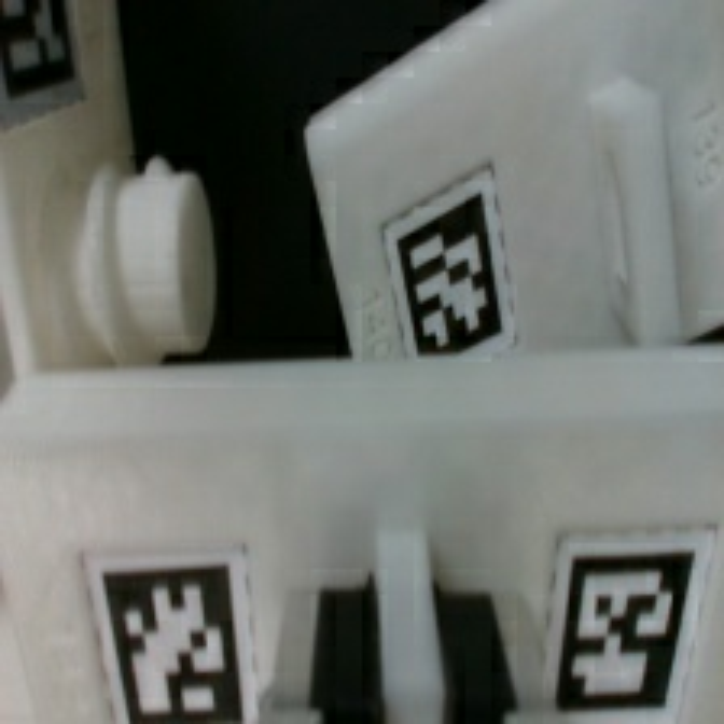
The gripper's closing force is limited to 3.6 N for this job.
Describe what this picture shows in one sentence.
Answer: A close-up of white plastic-looking parts bearing black-and-white square markers, with a round white knob-like piece at the left and dark gripper tips at the bottom against a dark background.
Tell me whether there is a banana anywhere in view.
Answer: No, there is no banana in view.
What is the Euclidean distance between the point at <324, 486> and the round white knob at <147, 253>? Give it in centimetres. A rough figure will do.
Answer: Approximately 5 cm
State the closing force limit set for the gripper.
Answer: The closing force limit is 3.6 N.
